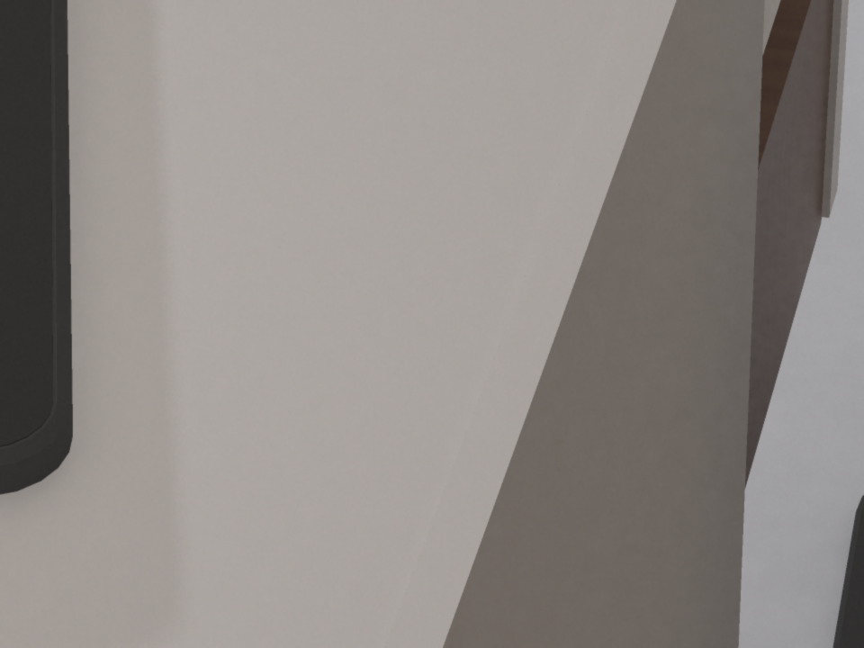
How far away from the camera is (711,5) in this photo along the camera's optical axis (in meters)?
0.58

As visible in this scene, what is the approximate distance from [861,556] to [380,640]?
740 millimetres

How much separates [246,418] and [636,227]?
0.295ft

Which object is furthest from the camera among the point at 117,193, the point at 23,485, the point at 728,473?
the point at 728,473

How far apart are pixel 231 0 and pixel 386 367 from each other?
0.297 feet

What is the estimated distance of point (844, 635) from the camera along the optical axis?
1138 mm

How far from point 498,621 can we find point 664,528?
0.478ft

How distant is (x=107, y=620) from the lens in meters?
0.45

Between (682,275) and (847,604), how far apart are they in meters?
0.57

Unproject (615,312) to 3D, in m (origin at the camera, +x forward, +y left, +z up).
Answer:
(0.530, -0.028, 0.002)

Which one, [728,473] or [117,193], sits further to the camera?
[728,473]

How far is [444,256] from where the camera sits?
1.633 feet

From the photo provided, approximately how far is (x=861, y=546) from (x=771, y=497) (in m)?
0.04

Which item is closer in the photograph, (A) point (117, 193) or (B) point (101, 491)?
(B) point (101, 491)

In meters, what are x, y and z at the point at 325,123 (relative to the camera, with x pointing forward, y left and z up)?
(0.522, 0.016, 0.030)

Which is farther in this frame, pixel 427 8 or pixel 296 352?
pixel 427 8

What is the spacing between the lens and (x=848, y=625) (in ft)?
3.74

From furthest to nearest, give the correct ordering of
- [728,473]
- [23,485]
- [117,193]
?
[728,473] → [117,193] → [23,485]

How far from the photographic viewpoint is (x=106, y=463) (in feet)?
1.53

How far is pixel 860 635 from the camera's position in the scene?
113.7cm

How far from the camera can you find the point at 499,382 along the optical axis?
0.48 meters

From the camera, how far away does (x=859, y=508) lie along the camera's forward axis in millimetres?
1184

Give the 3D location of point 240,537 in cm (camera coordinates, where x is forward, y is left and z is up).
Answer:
(45.6, 2.5, -2.8)
